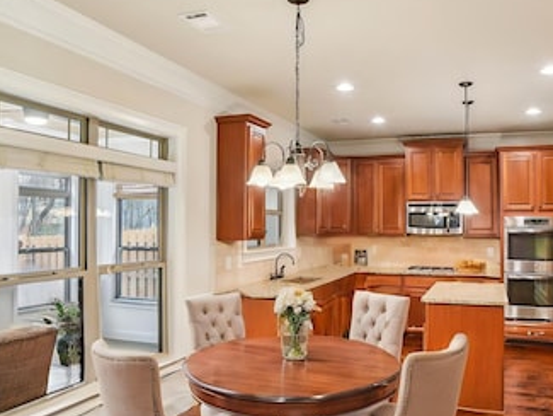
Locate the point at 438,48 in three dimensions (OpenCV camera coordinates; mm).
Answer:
(1130, -1100, 3440)

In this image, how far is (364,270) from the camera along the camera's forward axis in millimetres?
6758

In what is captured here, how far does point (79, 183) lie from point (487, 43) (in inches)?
112

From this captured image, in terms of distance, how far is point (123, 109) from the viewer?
3476mm

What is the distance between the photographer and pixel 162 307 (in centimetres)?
398

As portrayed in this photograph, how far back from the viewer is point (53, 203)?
3148 mm

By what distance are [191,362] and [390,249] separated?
507 centimetres

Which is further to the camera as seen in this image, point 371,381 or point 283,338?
point 283,338

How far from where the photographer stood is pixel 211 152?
4467 millimetres

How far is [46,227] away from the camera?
3096mm

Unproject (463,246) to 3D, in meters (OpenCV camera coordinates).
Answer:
(2.60, 0.53, 6.70)

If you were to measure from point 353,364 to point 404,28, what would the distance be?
205 centimetres

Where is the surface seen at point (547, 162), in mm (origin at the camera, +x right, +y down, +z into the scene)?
(3247, -536, 5776)

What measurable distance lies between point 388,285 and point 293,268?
1.33 m

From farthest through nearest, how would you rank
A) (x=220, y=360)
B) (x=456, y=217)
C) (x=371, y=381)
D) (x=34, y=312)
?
(x=456, y=217), (x=34, y=312), (x=220, y=360), (x=371, y=381)

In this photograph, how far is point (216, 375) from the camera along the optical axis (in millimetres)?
2253

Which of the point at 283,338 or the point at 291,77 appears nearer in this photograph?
the point at 283,338

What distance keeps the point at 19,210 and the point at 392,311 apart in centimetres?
230

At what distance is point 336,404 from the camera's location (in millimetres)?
1991

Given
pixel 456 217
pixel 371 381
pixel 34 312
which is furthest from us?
pixel 456 217

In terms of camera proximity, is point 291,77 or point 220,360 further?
point 291,77

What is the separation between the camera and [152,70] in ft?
12.2

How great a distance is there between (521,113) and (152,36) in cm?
398
